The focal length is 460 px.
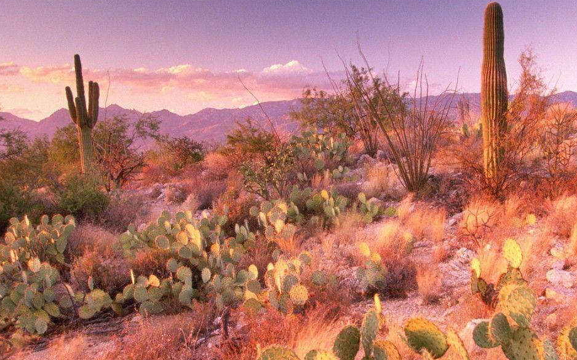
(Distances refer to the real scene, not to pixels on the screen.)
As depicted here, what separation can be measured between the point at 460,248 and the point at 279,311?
9.17ft

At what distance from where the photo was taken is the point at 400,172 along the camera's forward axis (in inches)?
356

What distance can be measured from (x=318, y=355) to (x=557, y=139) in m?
7.44

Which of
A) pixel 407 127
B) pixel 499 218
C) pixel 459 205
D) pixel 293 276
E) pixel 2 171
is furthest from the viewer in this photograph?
pixel 2 171

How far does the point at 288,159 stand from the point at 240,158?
301 centimetres

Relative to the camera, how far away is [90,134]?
14655mm

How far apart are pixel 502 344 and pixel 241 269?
14.3 feet

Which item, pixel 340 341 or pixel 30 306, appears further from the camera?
pixel 30 306

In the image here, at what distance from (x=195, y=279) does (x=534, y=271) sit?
3.99m

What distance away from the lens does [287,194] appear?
9.17 metres

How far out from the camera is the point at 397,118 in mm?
9465

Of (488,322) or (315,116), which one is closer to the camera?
(488,322)

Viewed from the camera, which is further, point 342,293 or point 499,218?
point 499,218

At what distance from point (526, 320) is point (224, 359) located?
2.44 m

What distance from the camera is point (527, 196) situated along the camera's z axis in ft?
22.9

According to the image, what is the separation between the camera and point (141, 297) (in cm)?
513

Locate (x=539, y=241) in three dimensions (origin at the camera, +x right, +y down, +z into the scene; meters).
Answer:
(3.13, 0.75, 5.29)

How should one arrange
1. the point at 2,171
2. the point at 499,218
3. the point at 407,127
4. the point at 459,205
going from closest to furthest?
the point at 499,218 < the point at 459,205 < the point at 407,127 < the point at 2,171

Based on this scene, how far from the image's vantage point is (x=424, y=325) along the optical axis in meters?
2.19

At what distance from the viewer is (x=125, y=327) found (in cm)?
495

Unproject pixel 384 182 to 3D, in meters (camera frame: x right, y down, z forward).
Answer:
(2.06, 0.06, 9.63)

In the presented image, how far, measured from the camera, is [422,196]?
8.70m

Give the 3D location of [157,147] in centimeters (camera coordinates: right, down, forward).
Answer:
(-458, -108, 1836)
